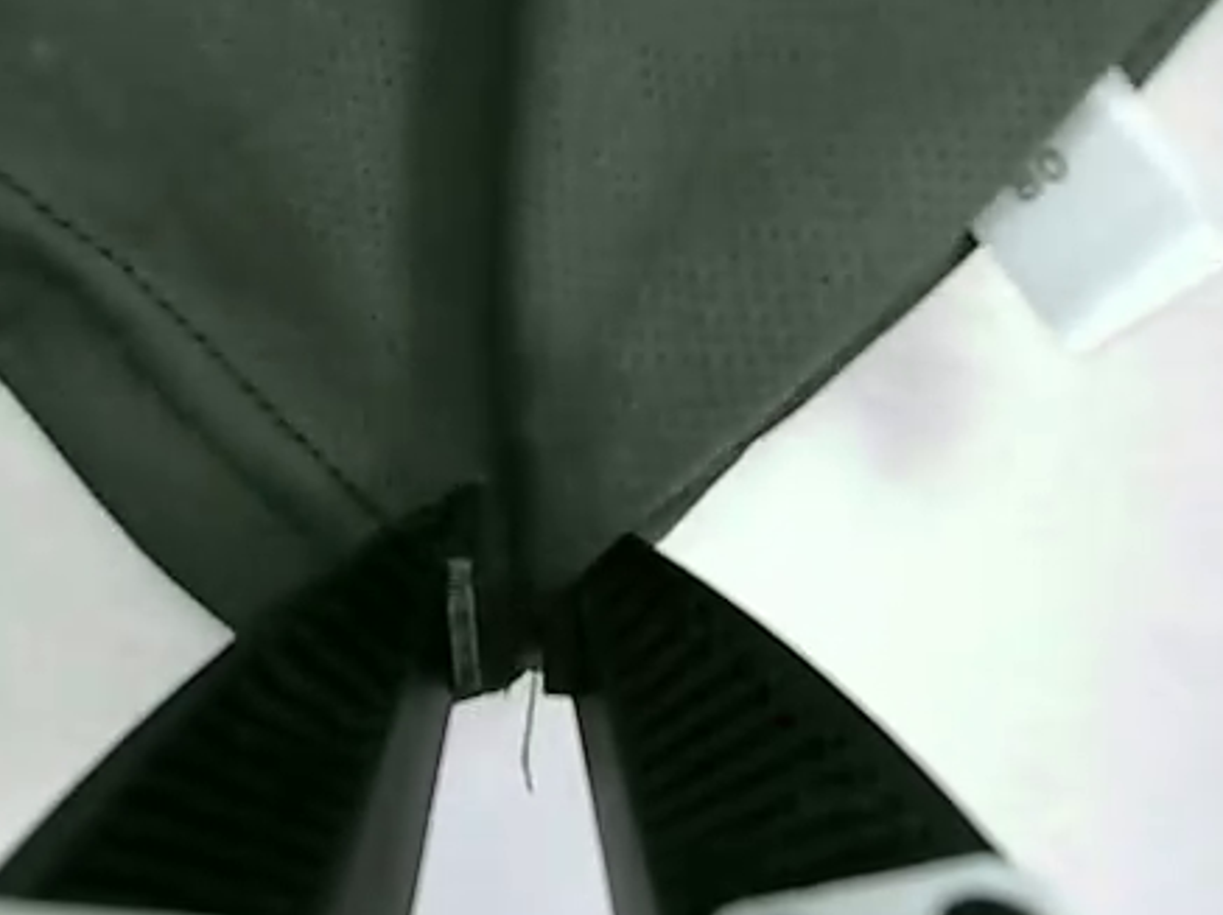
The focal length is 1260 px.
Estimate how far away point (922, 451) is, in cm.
13.8
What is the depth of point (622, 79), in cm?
12.5
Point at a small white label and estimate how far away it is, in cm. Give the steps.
Position in the image: (1101, 233)
Edge pixels: (1045, 146), (1156, 310)
Span in pixels = sqrt((1156 - 1045)^2 + (310 - 146)^2) = 198 px
Physical span ≈ 2.1 cm
Distance from the camera = focal length * physical span / span in pixels = 1260 * 2.1 / 198 = 13.4 cm
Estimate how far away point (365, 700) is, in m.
0.099
